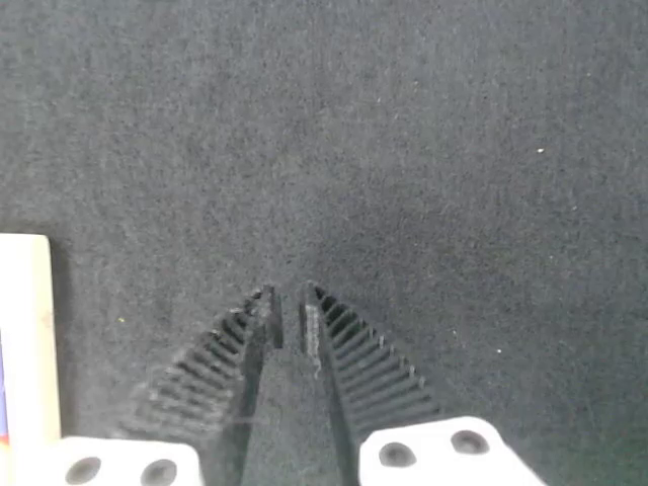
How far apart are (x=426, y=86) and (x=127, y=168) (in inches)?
3.56

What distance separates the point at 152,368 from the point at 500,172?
12.1 cm

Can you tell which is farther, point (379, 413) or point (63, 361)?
point (63, 361)

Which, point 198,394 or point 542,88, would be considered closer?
point 198,394

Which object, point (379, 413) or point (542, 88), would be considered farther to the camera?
point (542, 88)

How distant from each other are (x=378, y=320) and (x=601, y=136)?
85 millimetres

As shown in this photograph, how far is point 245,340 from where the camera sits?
0.098 m

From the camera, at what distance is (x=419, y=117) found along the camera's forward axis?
0.440 feet

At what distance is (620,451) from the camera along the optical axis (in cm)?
14.6

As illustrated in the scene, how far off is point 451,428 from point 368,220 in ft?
0.236

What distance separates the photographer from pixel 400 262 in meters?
0.138

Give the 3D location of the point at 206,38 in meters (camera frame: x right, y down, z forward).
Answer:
(-0.032, -0.056, 0.131)

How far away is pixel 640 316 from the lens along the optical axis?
5.52 inches

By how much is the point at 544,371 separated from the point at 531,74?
8.9cm

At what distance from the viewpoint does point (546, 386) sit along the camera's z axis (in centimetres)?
14.3

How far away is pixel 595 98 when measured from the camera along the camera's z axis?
5.27 inches

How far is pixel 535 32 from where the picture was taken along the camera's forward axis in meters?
0.132

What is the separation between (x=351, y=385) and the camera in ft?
0.285

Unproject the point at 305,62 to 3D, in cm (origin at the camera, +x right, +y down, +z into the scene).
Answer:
(-0.4, -5.0, 13.2)

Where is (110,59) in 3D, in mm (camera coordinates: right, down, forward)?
(-59, -50, 131)

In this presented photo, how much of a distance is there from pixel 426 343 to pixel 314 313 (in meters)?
0.048
